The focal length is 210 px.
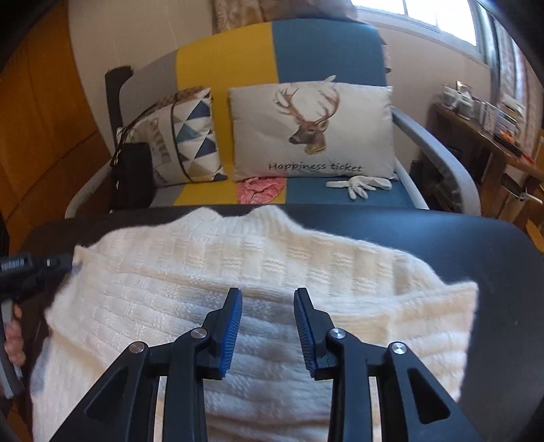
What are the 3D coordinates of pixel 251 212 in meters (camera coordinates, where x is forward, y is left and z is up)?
(0.231, 0.019, 0.027)

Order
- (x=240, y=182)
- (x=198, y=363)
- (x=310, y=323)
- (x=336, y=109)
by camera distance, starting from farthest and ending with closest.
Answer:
(x=240, y=182), (x=336, y=109), (x=310, y=323), (x=198, y=363)

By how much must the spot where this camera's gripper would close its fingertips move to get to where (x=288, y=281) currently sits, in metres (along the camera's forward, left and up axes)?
(0.036, -0.015, 0.001)

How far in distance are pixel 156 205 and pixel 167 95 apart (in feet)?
1.448

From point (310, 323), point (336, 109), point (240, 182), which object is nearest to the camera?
point (310, 323)

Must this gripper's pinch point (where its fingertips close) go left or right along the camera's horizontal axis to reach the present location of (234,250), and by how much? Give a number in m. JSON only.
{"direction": "left", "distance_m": 0.032}

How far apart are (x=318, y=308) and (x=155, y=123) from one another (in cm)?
76.0

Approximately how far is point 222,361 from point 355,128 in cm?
60.3

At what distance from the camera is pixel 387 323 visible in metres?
0.116

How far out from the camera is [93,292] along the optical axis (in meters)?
0.164

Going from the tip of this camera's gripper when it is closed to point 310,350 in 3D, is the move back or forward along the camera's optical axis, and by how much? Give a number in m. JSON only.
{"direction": "back", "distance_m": 0.056}

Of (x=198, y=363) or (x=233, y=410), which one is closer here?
(x=198, y=363)

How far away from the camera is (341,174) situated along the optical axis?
1.878 ft

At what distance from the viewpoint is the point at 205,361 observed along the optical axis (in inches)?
2.60

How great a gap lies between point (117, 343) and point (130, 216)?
24.9cm

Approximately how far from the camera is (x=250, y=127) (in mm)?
549

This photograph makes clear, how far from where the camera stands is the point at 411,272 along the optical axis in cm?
14.5

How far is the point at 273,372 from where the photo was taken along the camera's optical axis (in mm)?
109

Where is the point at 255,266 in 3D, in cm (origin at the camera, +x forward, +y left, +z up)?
(17.9, 1.1, -2.5)

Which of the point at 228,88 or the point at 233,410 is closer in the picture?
the point at 233,410

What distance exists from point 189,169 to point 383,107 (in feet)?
2.149

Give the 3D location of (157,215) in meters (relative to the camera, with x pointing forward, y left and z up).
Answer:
(0.295, 0.173, 0.034)

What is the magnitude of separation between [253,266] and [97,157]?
1533mm

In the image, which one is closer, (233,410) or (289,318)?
(233,410)

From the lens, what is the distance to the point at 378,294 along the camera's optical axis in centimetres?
14.0

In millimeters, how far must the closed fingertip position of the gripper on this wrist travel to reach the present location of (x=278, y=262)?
53

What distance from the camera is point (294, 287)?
16.0 cm
